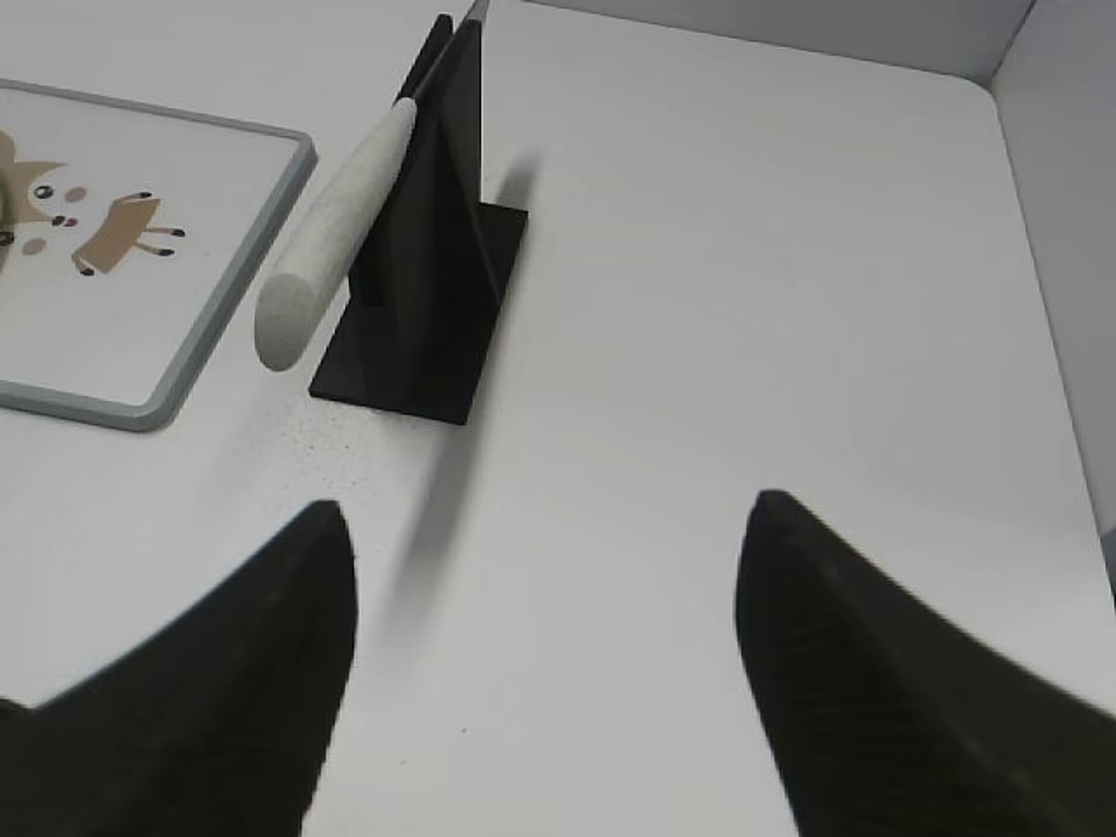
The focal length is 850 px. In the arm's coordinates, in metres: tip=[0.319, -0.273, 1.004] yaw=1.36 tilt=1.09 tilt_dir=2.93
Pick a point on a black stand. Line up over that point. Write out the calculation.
Black stand: at (428, 264)
Going straight down, the gripper lands: below the picture
Gap right in the picture ≈ -0.054 m
Gap up in the picture ≈ 0.235 m
Picture right, in the arm's axes = (cos(yaw), sin(yaw)) = (cos(1.36), sin(1.36)) = (0.209, 0.978)
Picture up, in the arm's axes = (-sin(yaw), cos(yaw)) = (-0.978, 0.209)
Move = gap right * picture right + gap up * picture up = -0.054 * (0.209, 0.978) + 0.235 * (-0.978, 0.209) = (-0.241, -0.004) m
Goal = tip + move = (0.319, -0.273) + (-0.241, -0.004) = (0.078, -0.277) m
Length of the move = sqrt((-0.241)^2 + (-0.004)^2) = 0.241 m
Lined up before the move (within 0.02 m)? 0.241 >= 0.02, so no
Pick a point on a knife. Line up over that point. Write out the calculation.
Knife: at (332, 217)
Going straight down, the gripper lands: below the picture
Gap right in the picture ≈ -0.070 m
Gap up in the picture ≈ 0.164 m
Picture right, in the arm's axes = (cos(yaw), sin(yaw)) = (cos(1.36), sin(1.36)) = (0.209, 0.978)
Picture up, in the arm's axes = (-sin(yaw), cos(yaw)) = (-0.978, 0.209)
Move = gap right * picture right + gap up * picture up = -0.070 * (0.209, 0.978) + 0.164 * (-0.978, 0.209) = (-0.175, -0.034) m
Goal = tip + move = (0.319, -0.273) + (-0.175, -0.034) = (0.144, -0.307) m
Length of the move = sqrt((-0.175)^2 + (-0.034)^2) = 0.178 m
Lined up before the move (within 0.02 m)? 0.178 >= 0.02, so no
